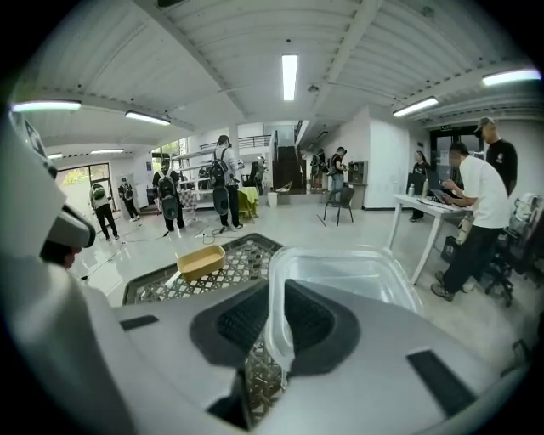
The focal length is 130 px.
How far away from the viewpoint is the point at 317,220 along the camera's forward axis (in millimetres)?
2580

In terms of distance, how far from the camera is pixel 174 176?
2111 mm

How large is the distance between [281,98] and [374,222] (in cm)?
354.1

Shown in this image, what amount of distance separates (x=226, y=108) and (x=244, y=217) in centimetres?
291.5

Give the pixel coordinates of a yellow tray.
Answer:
[201,262]

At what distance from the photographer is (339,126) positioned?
12.475 ft

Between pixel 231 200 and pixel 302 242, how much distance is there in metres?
1.362

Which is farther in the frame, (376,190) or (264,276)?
(376,190)

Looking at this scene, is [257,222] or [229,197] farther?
[257,222]

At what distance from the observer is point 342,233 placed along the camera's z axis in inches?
77.61

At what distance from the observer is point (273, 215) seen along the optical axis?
119.49 inches

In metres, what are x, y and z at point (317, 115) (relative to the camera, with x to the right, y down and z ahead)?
(1.191, -3.021, 3.182)

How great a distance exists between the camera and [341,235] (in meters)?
1.895

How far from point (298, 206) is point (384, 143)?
2929mm

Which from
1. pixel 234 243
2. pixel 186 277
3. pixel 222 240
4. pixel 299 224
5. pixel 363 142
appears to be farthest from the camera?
pixel 363 142

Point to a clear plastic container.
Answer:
(350, 274)

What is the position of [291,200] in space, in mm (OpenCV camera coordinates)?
(444, -453, 3967)

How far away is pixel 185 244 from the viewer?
1.818m

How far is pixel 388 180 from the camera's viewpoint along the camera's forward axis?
2717 millimetres
